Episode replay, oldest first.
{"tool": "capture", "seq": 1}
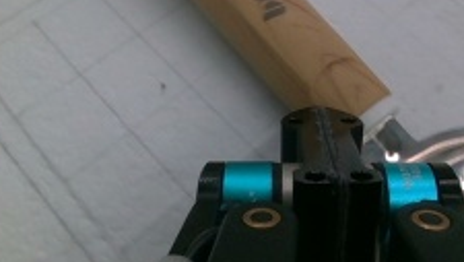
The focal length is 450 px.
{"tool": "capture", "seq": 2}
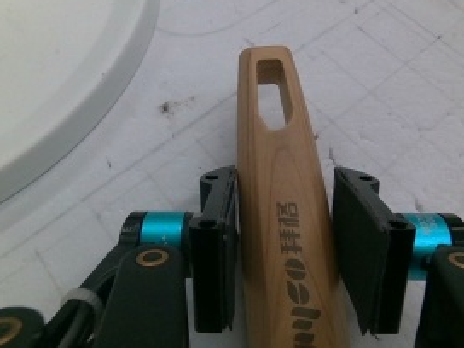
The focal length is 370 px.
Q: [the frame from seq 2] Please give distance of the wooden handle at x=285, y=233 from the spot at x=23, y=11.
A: 13.4 cm
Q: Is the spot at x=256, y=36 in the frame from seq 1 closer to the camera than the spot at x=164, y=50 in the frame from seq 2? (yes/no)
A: yes
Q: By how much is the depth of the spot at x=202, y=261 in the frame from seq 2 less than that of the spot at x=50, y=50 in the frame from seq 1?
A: 6.4 cm
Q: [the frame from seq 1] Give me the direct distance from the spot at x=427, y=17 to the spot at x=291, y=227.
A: 9.6 cm
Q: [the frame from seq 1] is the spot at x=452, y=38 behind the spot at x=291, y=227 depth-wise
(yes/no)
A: yes
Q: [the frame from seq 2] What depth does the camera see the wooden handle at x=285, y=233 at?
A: 7.7 cm
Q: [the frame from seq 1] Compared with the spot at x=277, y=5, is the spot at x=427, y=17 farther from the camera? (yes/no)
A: yes
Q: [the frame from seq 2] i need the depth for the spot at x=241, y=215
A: 8.5 cm
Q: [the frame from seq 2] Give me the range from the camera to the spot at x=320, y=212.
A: 7.9 cm
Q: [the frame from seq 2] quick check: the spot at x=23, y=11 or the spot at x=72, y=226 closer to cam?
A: the spot at x=72, y=226
